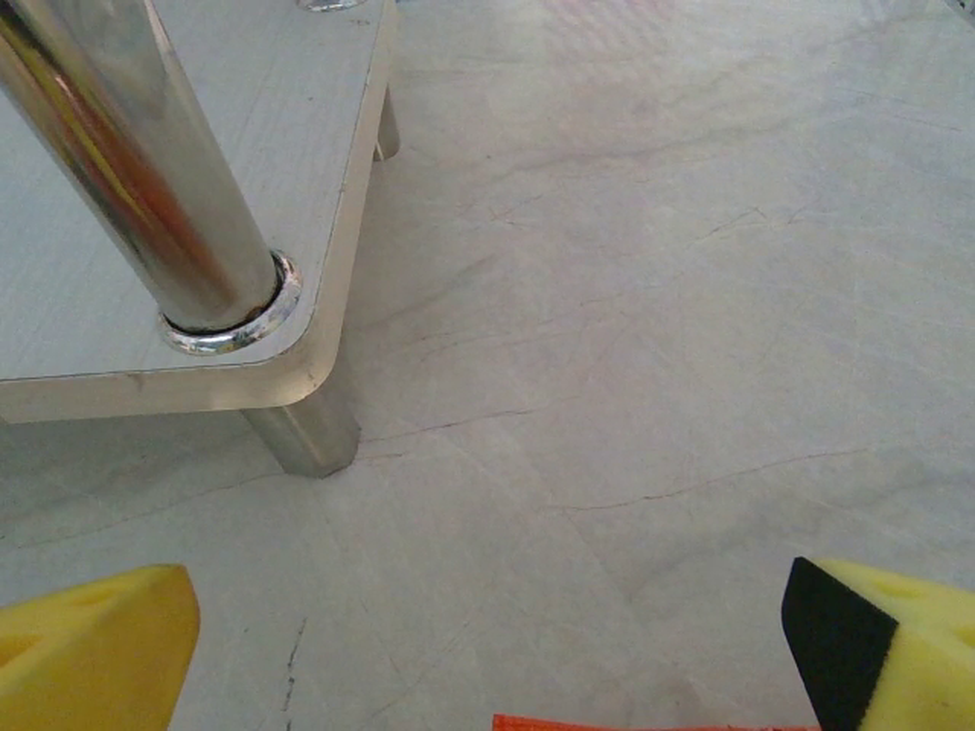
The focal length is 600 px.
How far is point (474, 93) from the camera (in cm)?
29.6
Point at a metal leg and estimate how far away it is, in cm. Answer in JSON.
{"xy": [313, 433], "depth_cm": 16.0}
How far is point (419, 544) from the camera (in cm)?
15.9
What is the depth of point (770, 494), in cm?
15.8
